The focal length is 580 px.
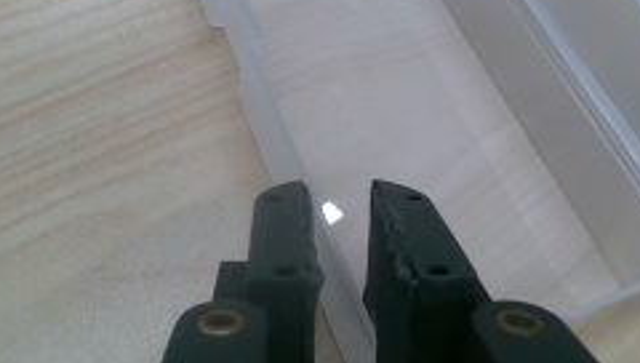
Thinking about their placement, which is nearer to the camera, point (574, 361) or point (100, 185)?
point (574, 361)

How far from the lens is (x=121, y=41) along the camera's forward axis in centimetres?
13.6

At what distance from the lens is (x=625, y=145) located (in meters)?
0.127

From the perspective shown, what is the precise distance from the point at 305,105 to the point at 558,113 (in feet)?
0.195

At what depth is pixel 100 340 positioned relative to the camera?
101mm

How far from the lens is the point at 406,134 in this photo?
14.0 centimetres

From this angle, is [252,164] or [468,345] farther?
[252,164]

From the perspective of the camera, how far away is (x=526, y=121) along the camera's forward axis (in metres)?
0.148

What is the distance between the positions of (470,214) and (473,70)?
0.143 feet

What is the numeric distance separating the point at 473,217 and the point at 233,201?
0.054 metres

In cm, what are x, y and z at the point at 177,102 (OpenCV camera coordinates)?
(-3.3, -1.8, 13.1)

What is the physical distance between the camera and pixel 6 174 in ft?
0.370

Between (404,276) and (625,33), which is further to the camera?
(625,33)

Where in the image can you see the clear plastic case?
[465, 116]

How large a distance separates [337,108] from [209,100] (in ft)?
0.100

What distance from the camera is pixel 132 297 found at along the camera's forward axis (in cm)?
10.7

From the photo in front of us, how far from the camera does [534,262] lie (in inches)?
5.16

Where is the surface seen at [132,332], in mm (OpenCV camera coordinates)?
(-35, 28, 104)
